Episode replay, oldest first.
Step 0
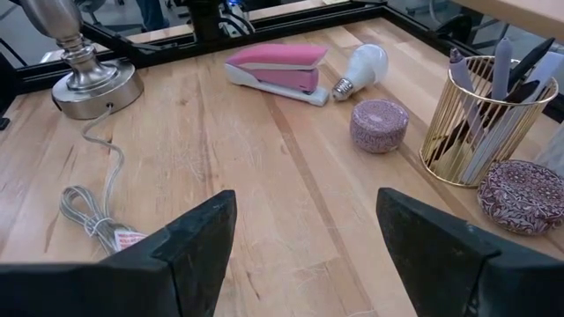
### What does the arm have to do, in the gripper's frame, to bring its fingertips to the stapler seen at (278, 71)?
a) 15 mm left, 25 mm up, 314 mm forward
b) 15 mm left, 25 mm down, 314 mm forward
a)

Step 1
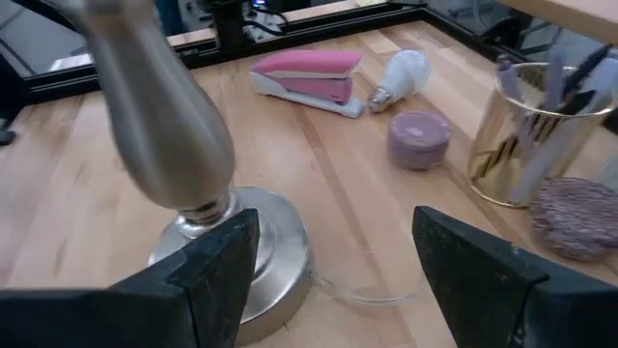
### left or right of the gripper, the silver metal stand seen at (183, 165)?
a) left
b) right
a)

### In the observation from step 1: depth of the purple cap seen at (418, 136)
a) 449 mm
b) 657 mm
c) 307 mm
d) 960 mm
c)

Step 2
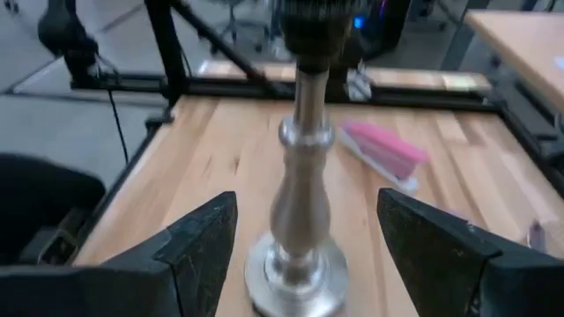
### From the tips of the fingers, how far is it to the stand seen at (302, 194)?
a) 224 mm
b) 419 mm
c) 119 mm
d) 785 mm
c)

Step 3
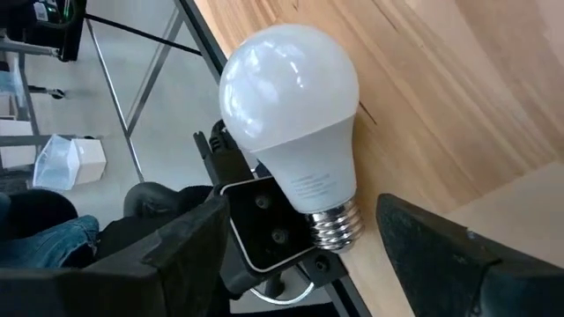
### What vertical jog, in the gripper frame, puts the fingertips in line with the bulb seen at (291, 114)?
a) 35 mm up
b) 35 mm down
a)

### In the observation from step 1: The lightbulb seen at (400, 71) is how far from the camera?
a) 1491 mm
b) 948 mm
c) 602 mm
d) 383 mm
d)

